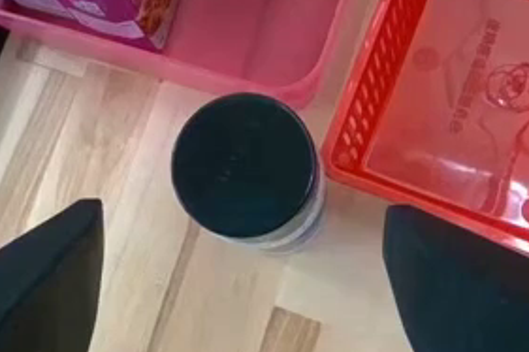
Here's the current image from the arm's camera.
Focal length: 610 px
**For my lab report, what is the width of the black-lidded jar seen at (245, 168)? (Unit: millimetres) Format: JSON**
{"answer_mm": 45}

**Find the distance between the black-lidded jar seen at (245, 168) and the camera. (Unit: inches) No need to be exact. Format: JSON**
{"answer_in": 7}

